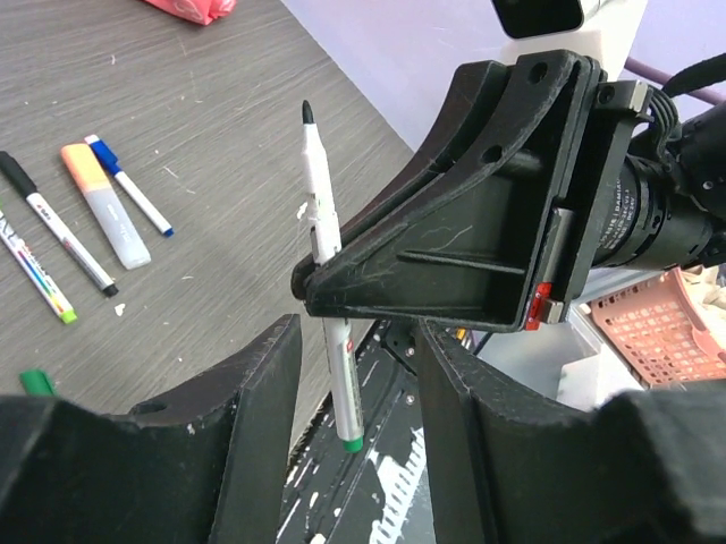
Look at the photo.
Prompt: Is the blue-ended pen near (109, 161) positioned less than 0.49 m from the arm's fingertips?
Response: yes

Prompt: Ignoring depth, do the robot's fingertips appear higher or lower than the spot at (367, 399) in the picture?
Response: higher

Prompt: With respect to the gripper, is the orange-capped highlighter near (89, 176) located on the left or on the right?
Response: left

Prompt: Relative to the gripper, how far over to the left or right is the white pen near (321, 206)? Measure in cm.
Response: left 1.1

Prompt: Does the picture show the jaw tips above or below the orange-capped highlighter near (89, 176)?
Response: below

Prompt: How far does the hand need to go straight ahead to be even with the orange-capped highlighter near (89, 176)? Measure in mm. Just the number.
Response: 215

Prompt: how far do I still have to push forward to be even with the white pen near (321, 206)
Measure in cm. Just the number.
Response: 2.6

